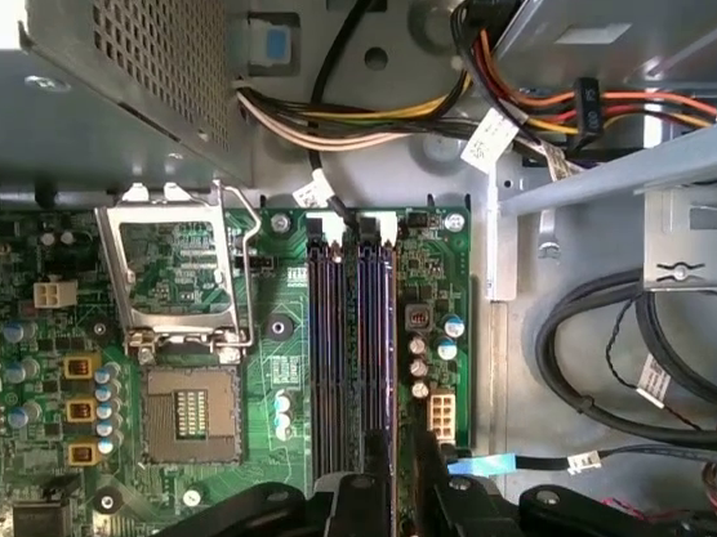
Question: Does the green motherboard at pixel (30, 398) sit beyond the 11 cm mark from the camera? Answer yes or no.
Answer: Yes

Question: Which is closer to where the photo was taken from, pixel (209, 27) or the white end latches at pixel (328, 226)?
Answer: Pixel (209, 27), by the look of it.

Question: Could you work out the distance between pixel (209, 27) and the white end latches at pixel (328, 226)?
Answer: roughly 7.7 cm

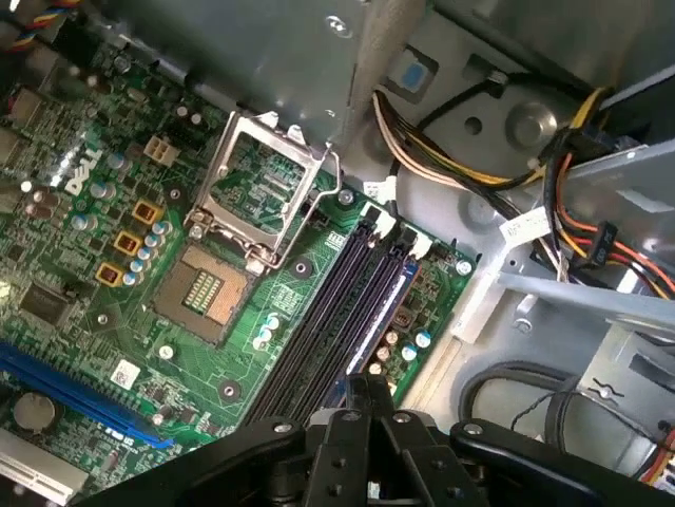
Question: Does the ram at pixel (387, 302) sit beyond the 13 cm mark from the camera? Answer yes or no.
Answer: Yes

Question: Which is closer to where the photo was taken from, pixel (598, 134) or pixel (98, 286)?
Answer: Pixel (598, 134), by the look of it.

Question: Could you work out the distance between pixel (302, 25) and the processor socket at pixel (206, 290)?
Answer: roughly 15.1 cm

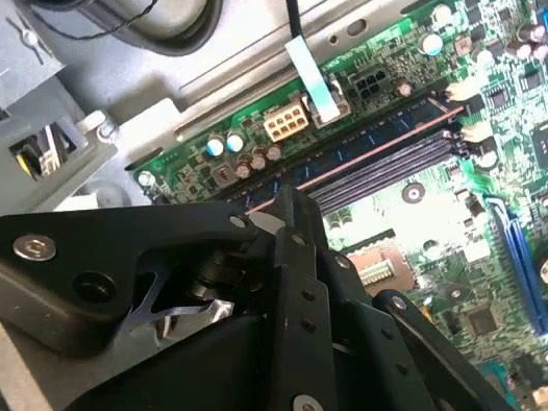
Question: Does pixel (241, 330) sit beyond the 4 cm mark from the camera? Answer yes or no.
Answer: Yes

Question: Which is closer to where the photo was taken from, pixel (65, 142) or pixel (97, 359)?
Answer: Pixel (97, 359), by the look of it.

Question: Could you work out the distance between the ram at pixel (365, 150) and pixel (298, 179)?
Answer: roughly 3.3 cm

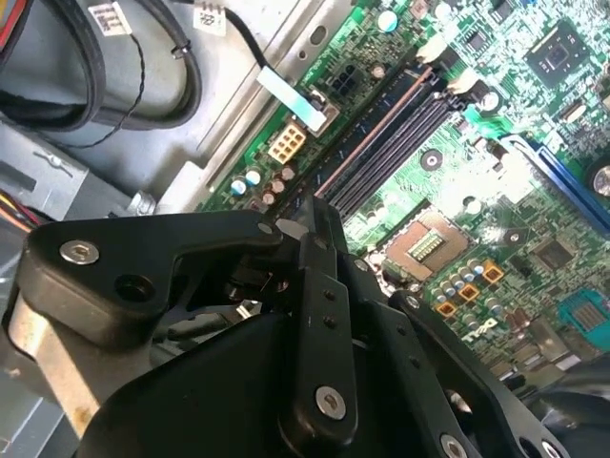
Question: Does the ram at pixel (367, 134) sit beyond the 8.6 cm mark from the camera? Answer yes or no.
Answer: Yes

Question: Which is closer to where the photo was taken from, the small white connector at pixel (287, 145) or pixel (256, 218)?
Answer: Pixel (256, 218), by the look of it.

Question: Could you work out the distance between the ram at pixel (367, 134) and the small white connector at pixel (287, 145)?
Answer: roughly 4.3 cm

